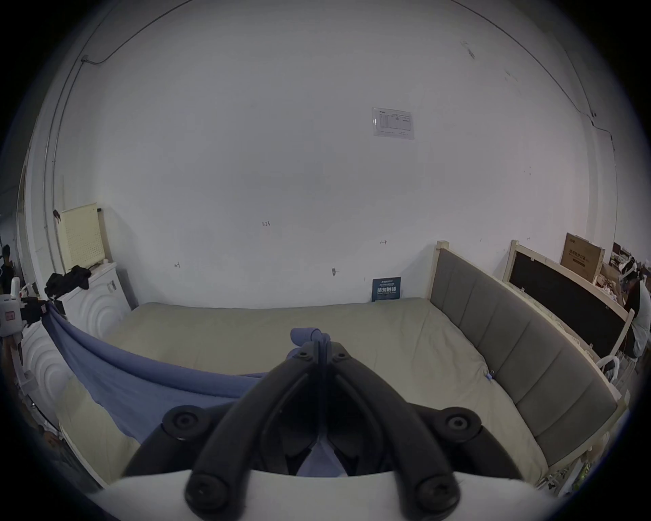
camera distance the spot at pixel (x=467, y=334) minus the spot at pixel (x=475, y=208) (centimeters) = -29.9
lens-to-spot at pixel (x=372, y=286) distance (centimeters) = 109.4
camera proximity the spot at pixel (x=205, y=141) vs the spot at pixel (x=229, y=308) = spot at pixel (x=205, y=141)
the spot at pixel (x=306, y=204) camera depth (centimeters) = 91.8
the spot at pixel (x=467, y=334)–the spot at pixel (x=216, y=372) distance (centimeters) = 105.0
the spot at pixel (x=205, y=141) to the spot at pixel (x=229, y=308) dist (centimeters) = 95.9
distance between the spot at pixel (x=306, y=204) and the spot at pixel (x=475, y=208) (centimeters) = 104.8
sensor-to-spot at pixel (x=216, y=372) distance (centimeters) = 58.9
